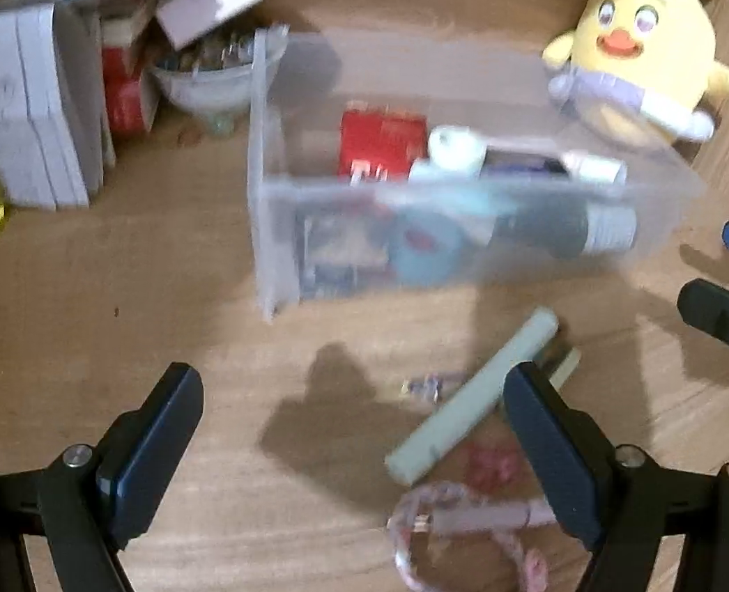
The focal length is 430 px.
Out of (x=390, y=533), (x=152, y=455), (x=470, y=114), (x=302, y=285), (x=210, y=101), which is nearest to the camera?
(x=152, y=455)

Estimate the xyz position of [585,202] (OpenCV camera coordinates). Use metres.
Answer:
(0.105, -0.042, 0.181)

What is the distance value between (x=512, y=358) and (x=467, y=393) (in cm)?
2.8

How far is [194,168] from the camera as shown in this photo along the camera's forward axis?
25.8 centimetres

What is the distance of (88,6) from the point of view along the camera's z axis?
0.16 metres

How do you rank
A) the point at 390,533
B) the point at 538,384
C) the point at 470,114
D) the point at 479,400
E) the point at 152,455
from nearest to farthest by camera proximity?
1. the point at 152,455
2. the point at 538,384
3. the point at 390,533
4. the point at 479,400
5. the point at 470,114

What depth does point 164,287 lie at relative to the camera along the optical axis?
0.661 ft

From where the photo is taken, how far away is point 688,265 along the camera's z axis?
25.9cm

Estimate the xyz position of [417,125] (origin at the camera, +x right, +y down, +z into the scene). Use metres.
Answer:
(0.034, -0.109, 0.259)

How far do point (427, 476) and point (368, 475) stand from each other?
24 mm

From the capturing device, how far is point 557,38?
0.36 m

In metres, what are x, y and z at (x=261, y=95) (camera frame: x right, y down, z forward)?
(-0.047, -0.091, 0.177)

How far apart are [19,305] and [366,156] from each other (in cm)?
22.3

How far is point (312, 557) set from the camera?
0.451 feet

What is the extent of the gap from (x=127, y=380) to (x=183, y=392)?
0.316ft

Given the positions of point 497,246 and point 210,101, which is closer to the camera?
point 497,246

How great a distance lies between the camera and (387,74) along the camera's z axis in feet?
0.87

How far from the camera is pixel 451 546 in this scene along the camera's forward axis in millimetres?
144

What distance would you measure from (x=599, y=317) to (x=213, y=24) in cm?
30.8

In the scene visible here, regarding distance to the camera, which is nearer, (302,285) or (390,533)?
(390,533)

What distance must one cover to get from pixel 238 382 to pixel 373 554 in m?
0.09

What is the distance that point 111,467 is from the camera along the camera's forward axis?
66 mm

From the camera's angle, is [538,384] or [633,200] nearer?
[538,384]
